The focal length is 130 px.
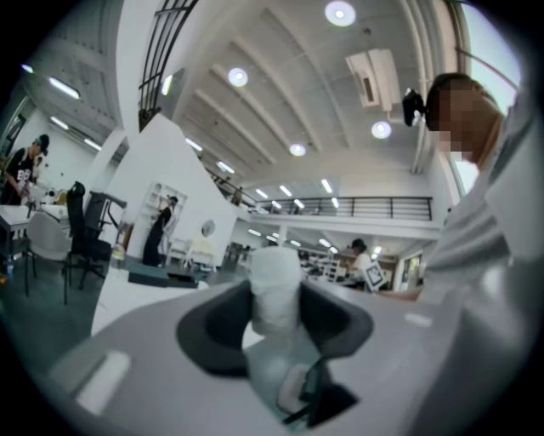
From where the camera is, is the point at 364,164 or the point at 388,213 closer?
the point at 388,213

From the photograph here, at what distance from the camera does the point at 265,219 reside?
6097 mm

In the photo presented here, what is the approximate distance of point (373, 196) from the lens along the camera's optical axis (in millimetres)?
3542

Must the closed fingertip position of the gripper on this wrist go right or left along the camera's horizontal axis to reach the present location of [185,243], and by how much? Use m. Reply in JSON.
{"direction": "left", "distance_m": 2.487}

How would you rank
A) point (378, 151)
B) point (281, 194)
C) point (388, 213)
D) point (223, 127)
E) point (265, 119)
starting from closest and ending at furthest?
point (388, 213), point (378, 151), point (265, 119), point (223, 127), point (281, 194)

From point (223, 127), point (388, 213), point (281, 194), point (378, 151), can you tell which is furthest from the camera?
point (281, 194)

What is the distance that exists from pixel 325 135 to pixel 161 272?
638.9 centimetres

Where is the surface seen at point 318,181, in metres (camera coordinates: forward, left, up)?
(6.814, -2.525, 2.124)

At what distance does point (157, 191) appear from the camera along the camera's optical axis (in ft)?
8.30

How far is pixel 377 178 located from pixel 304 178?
3056 mm

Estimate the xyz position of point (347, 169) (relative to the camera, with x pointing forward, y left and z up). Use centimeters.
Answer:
(450.8, -294.3, 198.4)

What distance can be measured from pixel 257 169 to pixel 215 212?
17.551ft

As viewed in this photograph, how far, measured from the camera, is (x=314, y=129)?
180.33 inches

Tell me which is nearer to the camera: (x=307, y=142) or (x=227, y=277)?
(x=227, y=277)

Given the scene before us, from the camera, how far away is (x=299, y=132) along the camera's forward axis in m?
5.08

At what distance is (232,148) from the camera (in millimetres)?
6612

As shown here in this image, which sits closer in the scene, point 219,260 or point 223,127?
point 219,260

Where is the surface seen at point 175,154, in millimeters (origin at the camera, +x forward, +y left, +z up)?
(2841, 2729, 1819)

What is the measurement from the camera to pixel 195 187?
133.80 inches

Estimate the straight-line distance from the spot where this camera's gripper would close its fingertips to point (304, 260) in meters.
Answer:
4.65

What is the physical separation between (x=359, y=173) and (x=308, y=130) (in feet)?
8.65

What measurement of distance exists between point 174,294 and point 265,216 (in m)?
5.60

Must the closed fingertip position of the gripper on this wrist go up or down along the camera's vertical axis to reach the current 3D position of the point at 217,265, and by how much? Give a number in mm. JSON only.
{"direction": "down", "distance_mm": 1491}

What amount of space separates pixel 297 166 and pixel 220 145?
4.67 m

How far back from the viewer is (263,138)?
5.91 metres

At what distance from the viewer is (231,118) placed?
16.152ft

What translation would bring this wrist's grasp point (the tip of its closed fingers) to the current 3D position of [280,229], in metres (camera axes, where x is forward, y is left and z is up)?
(5.229, -0.312, -0.361)
